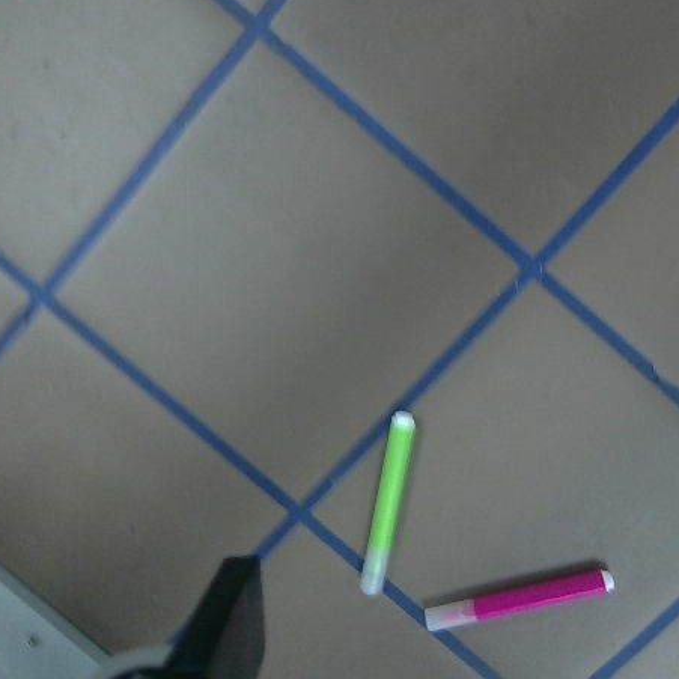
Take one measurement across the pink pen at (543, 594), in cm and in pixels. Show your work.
True size ~ 13.2 cm
Endpoints: (427, 621), (612, 579)
Apparent size = sqrt((612 - 427)**2 + (621 - 579)**2) = 190 px
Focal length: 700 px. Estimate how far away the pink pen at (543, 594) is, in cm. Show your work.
Depth = focal length * true size / apparent size = 700 * 13.2 / 190 = 48.6 cm
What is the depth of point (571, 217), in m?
0.454
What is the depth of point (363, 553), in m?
0.499
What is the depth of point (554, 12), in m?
0.436
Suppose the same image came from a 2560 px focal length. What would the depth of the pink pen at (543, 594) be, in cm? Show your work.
Depth = focal length * true size / apparent size = 2560 * 13.2 / 190 = 177.9 cm
